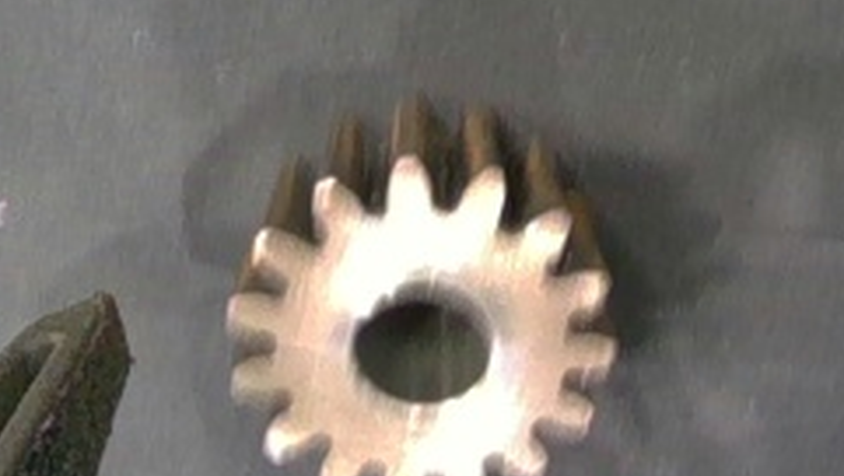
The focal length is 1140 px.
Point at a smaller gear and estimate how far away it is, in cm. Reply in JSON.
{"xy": [397, 250], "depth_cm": 12.0}
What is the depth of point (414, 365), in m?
0.130
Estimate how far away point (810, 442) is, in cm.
16.2
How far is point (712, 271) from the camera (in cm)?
14.9
